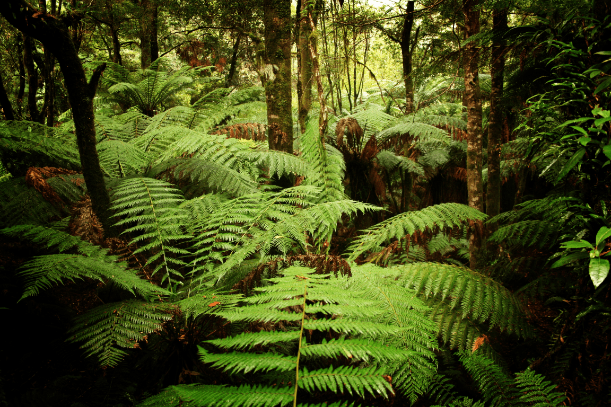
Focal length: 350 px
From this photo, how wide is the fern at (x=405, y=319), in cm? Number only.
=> 45
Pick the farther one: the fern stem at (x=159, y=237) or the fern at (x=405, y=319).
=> fern stem
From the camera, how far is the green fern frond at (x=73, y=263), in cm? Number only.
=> 238
